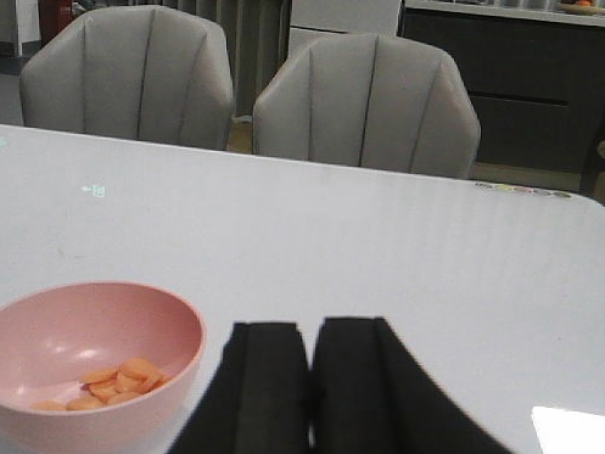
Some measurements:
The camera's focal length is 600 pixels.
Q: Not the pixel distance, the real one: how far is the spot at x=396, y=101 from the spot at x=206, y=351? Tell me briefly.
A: It's about 975 mm.
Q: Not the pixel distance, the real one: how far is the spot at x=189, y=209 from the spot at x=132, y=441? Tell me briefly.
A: It's about 397 mm.
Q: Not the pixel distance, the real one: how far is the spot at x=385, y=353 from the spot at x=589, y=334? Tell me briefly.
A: It's about 487 mm.
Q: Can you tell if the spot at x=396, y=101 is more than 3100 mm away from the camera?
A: No.
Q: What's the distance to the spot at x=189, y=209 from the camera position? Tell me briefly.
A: About 699 mm.
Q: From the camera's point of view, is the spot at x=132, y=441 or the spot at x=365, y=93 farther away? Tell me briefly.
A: the spot at x=365, y=93
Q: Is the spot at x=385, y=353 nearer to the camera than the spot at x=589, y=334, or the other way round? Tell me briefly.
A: The spot at x=385, y=353, it seems.
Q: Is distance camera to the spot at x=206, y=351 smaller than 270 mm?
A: No.
